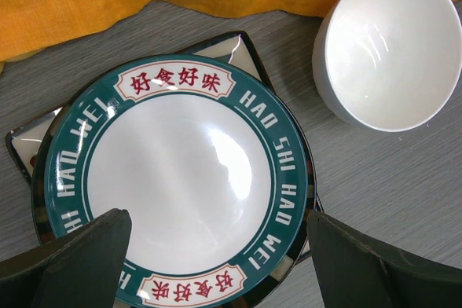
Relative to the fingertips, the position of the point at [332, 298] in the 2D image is lower.
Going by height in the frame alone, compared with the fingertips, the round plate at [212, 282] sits lower.
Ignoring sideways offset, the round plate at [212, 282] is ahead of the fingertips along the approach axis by 0.6 in.
